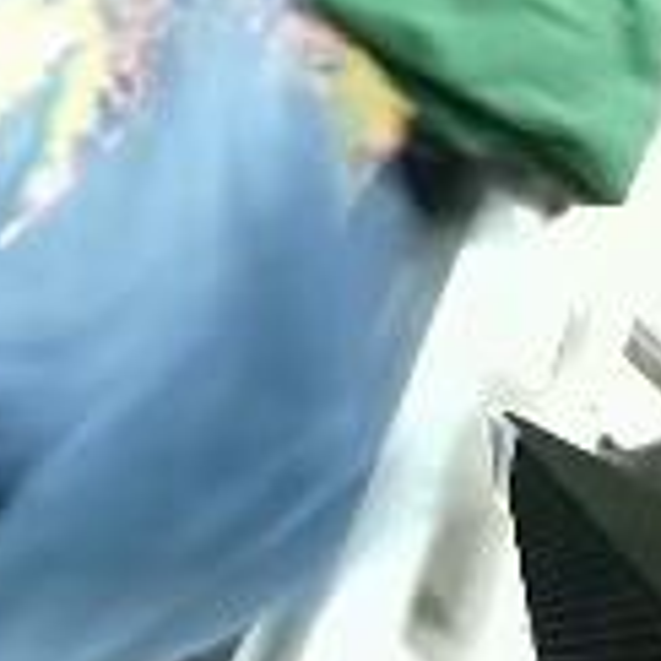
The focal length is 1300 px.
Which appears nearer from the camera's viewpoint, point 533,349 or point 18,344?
point 18,344

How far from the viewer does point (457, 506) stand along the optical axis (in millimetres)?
702

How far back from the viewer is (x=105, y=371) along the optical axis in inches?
22.59

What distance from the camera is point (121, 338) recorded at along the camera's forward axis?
1.921 feet

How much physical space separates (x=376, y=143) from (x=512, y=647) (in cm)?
27.9

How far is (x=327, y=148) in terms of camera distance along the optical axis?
70.7 cm

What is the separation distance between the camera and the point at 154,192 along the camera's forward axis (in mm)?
620

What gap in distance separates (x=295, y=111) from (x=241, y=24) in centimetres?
5.5

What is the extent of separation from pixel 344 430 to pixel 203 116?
17.4 centimetres

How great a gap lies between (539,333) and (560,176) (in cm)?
9.4

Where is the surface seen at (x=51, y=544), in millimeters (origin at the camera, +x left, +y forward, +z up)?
(115, 536, -89)

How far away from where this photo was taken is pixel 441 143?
2.516 feet

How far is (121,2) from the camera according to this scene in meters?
0.637

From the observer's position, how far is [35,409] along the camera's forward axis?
21.44 inches

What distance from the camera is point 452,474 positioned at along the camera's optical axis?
70.7cm

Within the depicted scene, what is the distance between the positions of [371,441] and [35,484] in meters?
0.199

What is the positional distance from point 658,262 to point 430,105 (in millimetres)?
219

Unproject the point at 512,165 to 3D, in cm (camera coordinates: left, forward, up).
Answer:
(-11.0, 80.2, 10.1)

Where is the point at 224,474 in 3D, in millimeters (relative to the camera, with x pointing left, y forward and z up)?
(49, 607, -67)
